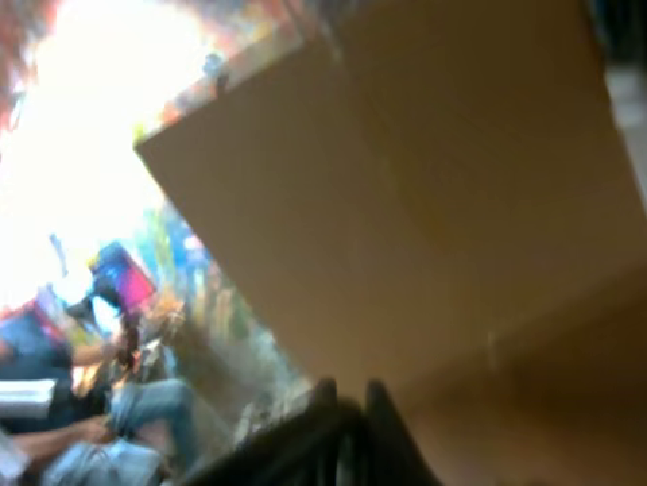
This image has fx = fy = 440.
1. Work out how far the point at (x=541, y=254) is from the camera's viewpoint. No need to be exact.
roughly 89 centimeters
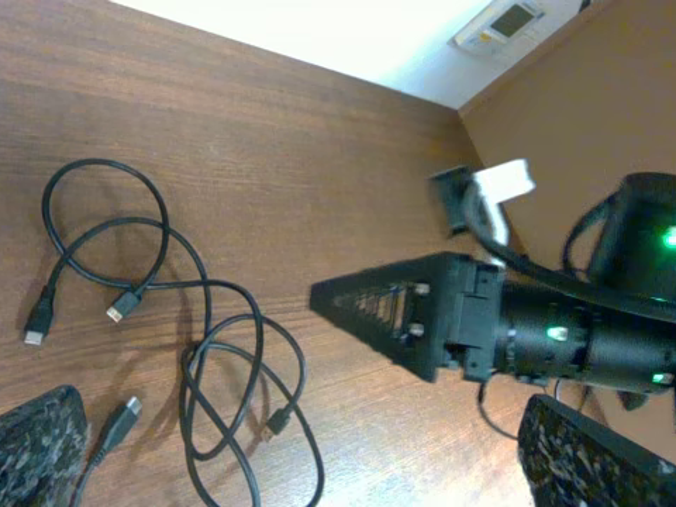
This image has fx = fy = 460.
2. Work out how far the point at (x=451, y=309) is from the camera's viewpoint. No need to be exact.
roughly 23 centimeters
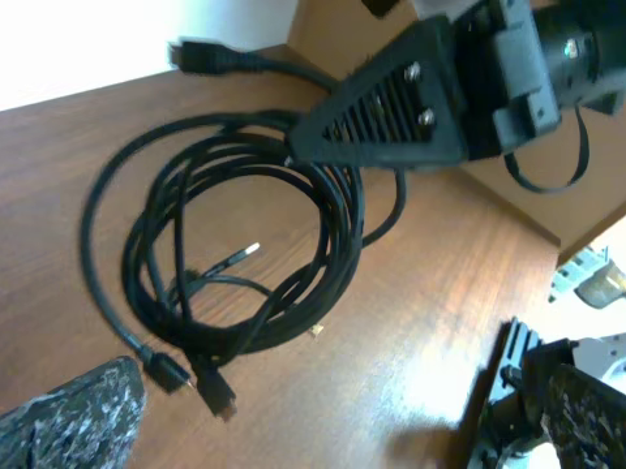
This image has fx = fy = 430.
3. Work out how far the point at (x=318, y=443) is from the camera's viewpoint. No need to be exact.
roughly 45 centimeters
